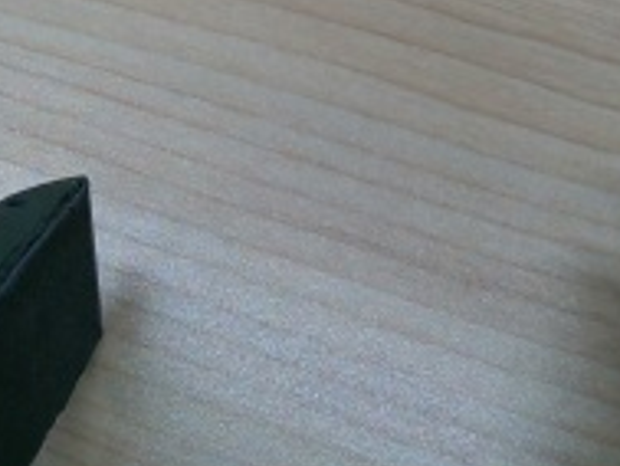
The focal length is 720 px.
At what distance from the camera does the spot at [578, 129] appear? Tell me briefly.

The camera is 117 millimetres from the spot at [578, 129].

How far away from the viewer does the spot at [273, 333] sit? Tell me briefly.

Close to 105 millimetres.

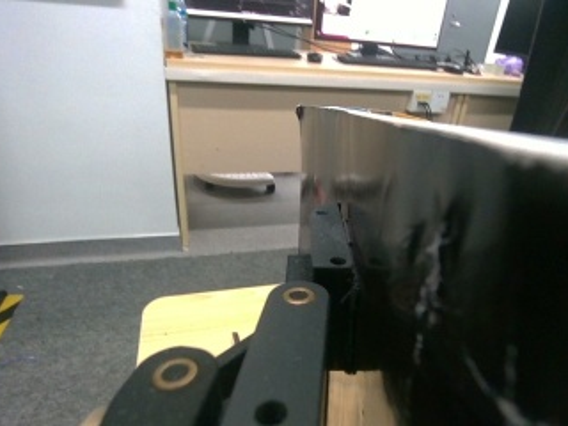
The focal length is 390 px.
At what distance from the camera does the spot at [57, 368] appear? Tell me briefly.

The camera is 1118 millimetres from the spot at [57, 368].

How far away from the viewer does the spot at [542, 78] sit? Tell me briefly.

Close to 1366 millimetres.

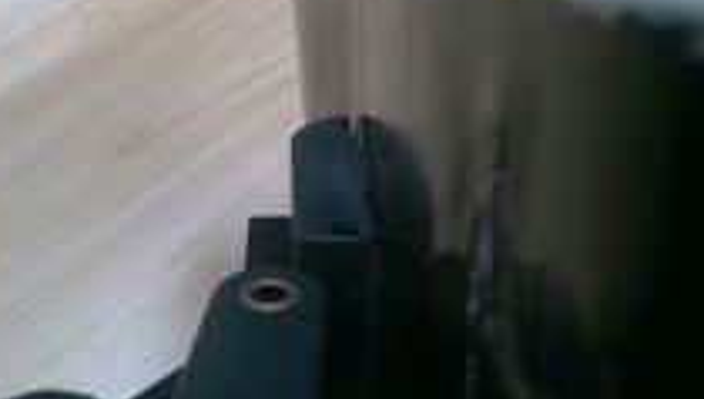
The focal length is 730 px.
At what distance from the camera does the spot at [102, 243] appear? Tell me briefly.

The camera is 255 millimetres from the spot at [102, 243].

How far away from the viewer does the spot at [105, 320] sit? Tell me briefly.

Close to 242 millimetres.

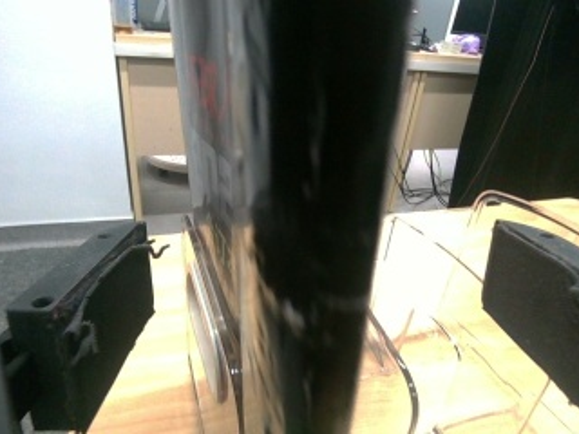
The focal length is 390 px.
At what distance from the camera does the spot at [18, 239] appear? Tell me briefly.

The camera is 1440 millimetres from the spot at [18, 239].

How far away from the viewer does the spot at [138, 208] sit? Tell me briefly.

Close to 1545 millimetres.

